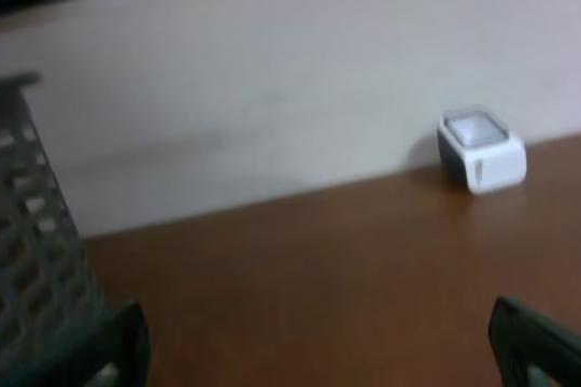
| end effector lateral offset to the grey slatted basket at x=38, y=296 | 22.3 centimetres left |
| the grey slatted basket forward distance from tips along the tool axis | 13.8 centimetres |
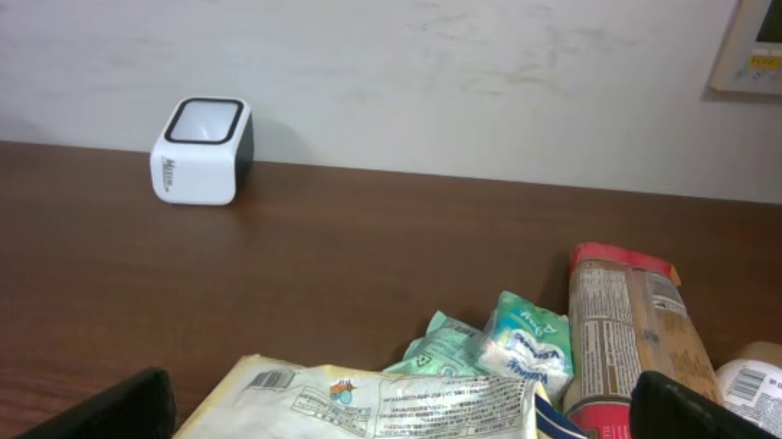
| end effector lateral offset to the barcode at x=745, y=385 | 20.5 centimetres right |
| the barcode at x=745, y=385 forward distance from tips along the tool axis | 14.0 centimetres |
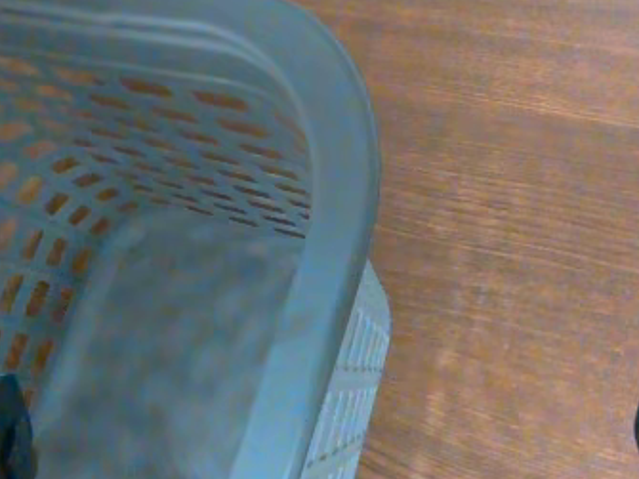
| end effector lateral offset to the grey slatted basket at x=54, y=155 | 18.3 centimetres left |
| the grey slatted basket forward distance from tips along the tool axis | 29.3 centimetres |
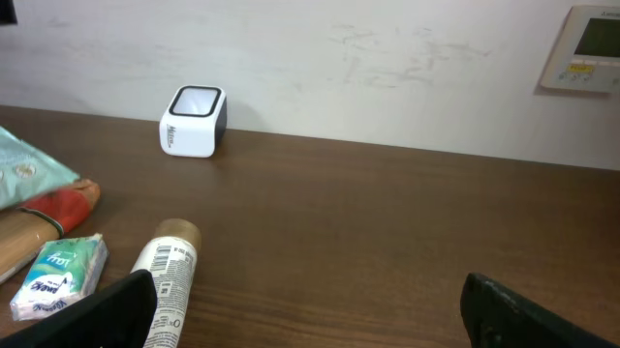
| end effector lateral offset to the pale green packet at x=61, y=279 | 20.5 centimetres left |
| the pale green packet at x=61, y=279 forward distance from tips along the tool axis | 12.5 centimetres |
